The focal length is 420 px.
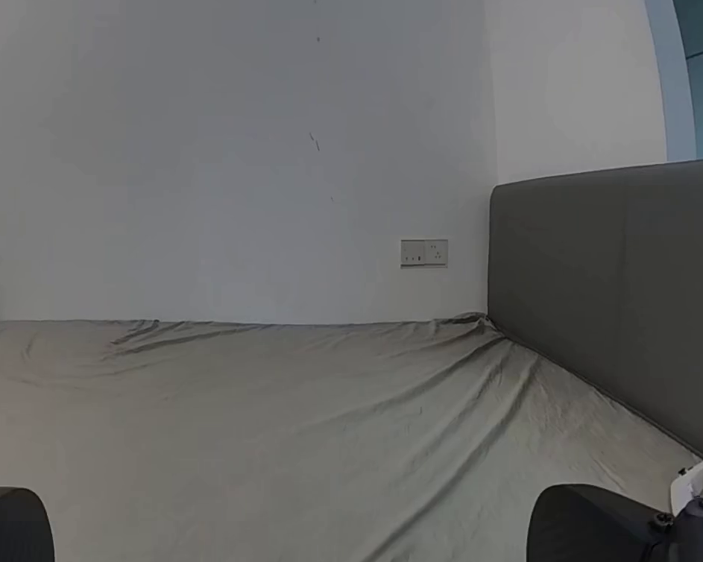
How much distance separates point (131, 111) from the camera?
133.4 cm

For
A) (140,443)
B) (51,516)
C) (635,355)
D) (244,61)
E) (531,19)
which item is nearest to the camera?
(51,516)

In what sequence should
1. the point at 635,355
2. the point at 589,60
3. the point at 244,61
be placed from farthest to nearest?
the point at 244,61
the point at 589,60
the point at 635,355

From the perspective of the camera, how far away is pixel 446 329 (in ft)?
4.707

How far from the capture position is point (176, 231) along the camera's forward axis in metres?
1.415

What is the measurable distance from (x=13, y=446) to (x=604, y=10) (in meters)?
1.595

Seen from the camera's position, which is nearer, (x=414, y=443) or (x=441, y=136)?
(x=414, y=443)

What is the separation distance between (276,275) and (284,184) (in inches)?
12.69

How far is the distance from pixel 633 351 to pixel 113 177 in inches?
65.40

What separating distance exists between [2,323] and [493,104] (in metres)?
2.120

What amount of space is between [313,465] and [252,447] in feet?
0.384

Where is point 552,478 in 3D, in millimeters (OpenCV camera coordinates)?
(319, 301, 570)

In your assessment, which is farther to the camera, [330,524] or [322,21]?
[322,21]

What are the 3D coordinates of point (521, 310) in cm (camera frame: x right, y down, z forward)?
(53.5, 9.0, 126.8)

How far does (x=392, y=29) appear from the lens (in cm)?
140.1

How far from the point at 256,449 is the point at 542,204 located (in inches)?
38.49

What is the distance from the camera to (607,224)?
84.4cm

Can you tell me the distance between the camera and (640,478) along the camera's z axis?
53.4cm

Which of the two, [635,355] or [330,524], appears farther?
[635,355]

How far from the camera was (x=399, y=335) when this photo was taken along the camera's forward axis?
1365mm

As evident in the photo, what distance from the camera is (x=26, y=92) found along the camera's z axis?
125.1cm

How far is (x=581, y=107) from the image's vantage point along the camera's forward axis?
98.6 cm

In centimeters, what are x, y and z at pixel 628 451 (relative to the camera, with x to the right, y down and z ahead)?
(50.1, 29.5, 61.8)
